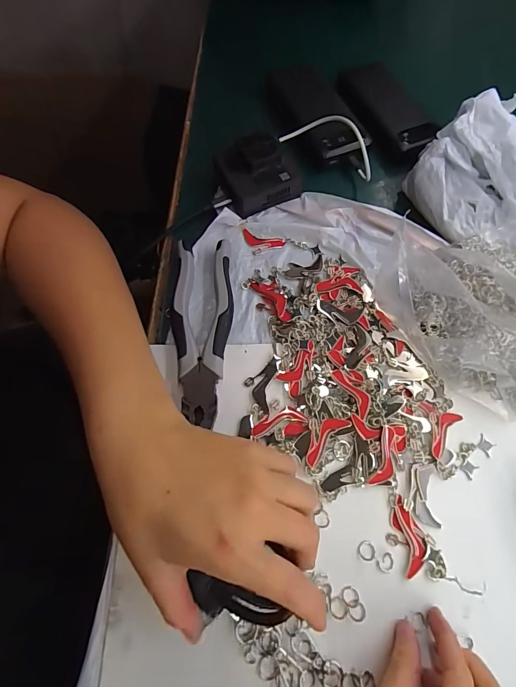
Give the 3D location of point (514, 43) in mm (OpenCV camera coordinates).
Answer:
(578, -675, 704)

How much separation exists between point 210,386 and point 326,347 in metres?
0.108

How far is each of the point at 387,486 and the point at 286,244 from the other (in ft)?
0.795

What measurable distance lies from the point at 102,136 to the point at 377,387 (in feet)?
3.684

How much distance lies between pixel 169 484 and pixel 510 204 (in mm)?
377

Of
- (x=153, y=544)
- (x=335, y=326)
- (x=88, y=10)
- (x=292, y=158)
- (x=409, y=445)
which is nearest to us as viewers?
(x=153, y=544)

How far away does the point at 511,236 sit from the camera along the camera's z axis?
0.336 m

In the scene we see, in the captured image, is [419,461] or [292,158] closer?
[419,461]

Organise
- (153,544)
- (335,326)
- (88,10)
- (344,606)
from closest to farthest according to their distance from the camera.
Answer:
(153,544), (344,606), (335,326), (88,10)

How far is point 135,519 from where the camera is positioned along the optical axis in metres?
0.214

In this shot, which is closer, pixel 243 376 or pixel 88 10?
pixel 243 376

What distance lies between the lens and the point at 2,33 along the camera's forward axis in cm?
84.1

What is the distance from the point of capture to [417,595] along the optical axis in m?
0.276

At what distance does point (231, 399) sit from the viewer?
322mm

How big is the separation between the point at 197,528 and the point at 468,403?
0.249 m

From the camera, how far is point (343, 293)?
0.352 meters

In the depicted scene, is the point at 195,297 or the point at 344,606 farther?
the point at 195,297

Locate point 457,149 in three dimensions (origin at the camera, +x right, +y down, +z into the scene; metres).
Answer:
(0.205, -0.199, 0.337)

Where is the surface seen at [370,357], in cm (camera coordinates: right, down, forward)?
(10.3, 1.1, 32.4)

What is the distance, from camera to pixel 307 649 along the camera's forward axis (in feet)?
0.874

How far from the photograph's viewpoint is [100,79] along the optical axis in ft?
2.927

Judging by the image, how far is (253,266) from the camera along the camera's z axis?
365 mm

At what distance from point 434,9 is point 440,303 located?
759 millimetres
